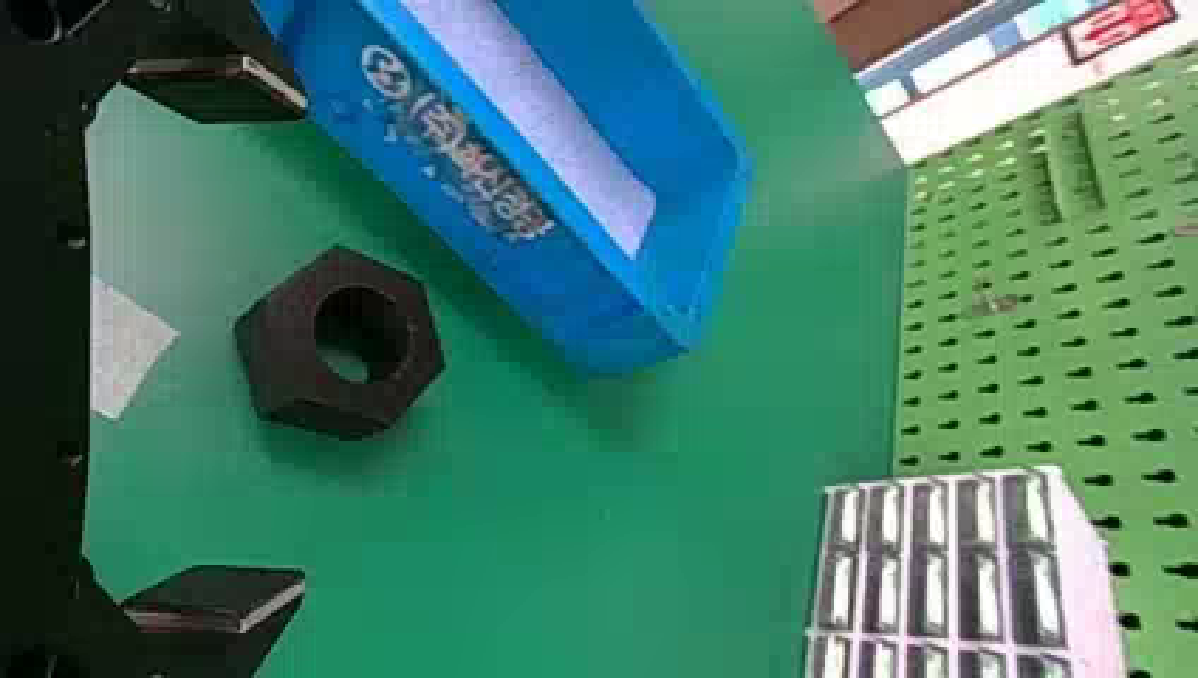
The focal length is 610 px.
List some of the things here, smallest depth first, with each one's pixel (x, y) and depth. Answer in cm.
white paper piece: [125, 340]; 27.6 cm
black hex nut: [343, 298]; 32.6 cm
blue plastic bin: [625, 272]; 37.9 cm
white paper piece: [476, 35]; 46.9 cm
white drawer organizer: [984, 574]; 52.1 cm
green pegboard: [1052, 292]; 83.8 cm

